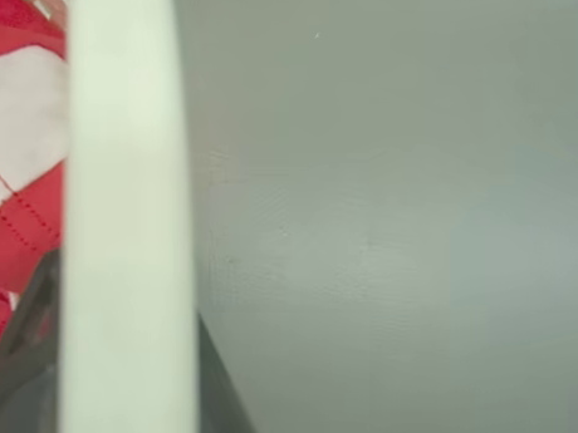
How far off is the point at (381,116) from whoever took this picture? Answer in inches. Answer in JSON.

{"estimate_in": 14.7}

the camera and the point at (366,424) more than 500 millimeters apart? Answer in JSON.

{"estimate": false}

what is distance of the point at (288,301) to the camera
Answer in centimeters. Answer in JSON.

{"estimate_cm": 35.6}

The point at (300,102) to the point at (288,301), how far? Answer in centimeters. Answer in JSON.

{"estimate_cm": 11.4}

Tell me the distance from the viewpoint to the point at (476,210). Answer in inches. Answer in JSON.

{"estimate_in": 14.3}

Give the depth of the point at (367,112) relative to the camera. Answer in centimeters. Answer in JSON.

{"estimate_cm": 37.3}

